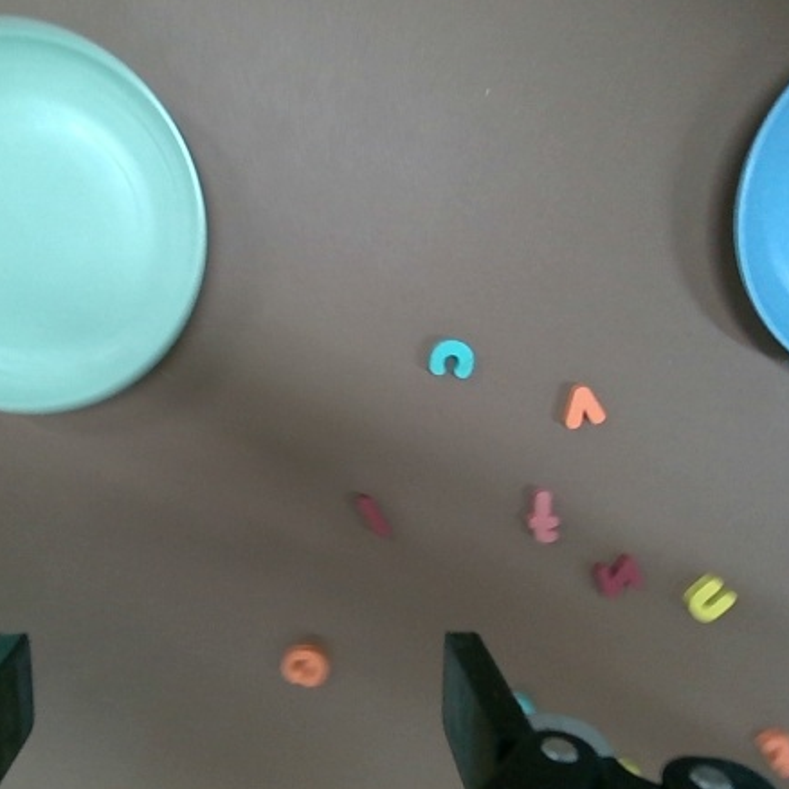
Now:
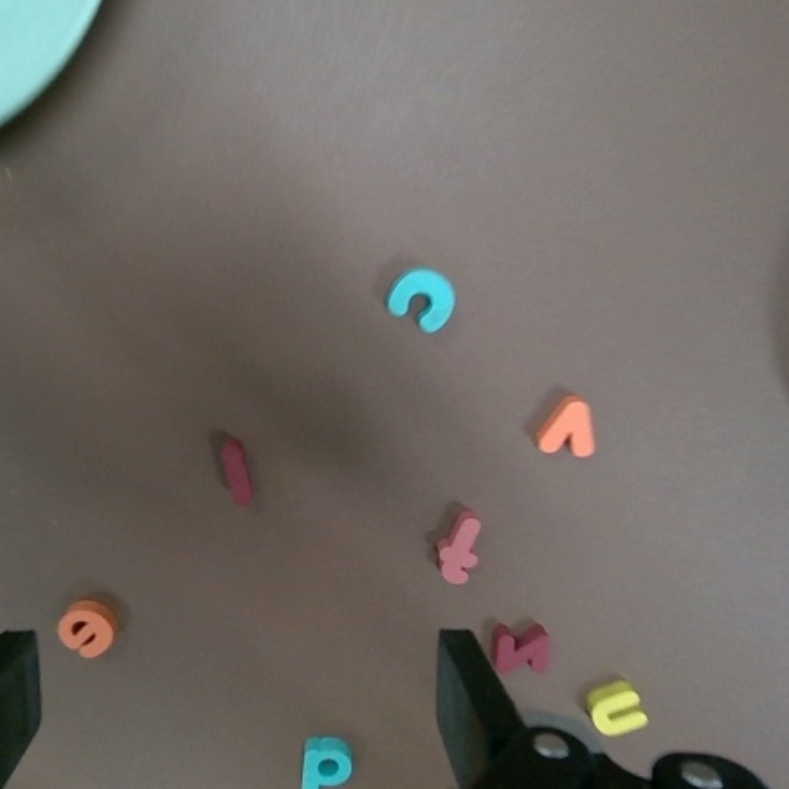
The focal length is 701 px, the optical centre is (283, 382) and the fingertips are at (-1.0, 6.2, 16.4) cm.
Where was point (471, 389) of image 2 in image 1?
[506, 405]
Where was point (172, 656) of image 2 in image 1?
[371, 666]
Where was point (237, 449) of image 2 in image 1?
[367, 500]
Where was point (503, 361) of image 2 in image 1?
[520, 378]
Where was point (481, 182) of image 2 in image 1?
[461, 273]
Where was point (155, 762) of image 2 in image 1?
[386, 758]
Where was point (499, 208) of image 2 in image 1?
[478, 284]
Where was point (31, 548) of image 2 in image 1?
[247, 617]
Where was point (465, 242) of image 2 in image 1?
[465, 313]
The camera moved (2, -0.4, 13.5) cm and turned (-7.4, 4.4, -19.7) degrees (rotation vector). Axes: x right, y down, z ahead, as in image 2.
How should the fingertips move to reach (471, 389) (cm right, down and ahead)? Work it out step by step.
Match in image 1: (506, 405)
Lens distortion: small
Without the rotation = (506, 405) rotated by (7.4, -4.4, 19.7) degrees = (444, 380)
Shift in x = 444 - 471 = -27 px
Pixels from centre = 444 - 283 = 161 px
Depth = (focal length * move right - pixels from centre * move ahead) / shift = (701 * 2 - 161 * 13.5) / (-27) = (1402 - 2173.5) / (-27) = -771.5 / (-27) = 28.6 cm
Right of the camera = (x - centre x) * depth / focal length = (471 - 283) * 28.6 / 701 = 7.7 cm
Down from the camera = (y - centre y) * depth / focal length = (389 - 382) * 28.6 / 701 = 0.3 cm
From the fingertips = (right, down, depth) - fingertips = (7.7, 0.3, 28.6) - (-1.0, 6.2, 16.4) = (8.7, -5.9, 12.2) cm
Between the fingers? no
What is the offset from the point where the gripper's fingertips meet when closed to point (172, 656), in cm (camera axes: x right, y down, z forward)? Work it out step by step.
Match in image 1: (371, 666)
Lens distortion: small
Without the rotation = (371, 666) rotated by (7.4, -4.4, 19.7) degrees = (234, 570)
Shift in y = 570 - 656 = -86 px
Pixels from centre = 570 - 382 = 188 px
Depth = (focal length * move down - pixels from centre * move ahead) / shift = (701 * (-0.4) - 188 * 13.5) / (-86) = (-280.4 - 2538) / (-86) = -2818.4 / (-86) = 32.8 cm
Right of the camera = (x - centre x) * depth / focal length = (172 - 283) * 32.8 / 701 = -5.2 cm
Down from the camera = (y - centre y) * depth / focal length = (656 - 382) * 32.8 / 701 = 12.8 cm
From the fingertips = (right, down, depth) - fingertips = (-5.2, 12.8, 32.8) - (-1.0, 6.2, 16.4) = (-4.2, 6.6, 16.4) cm
Between the fingers? no
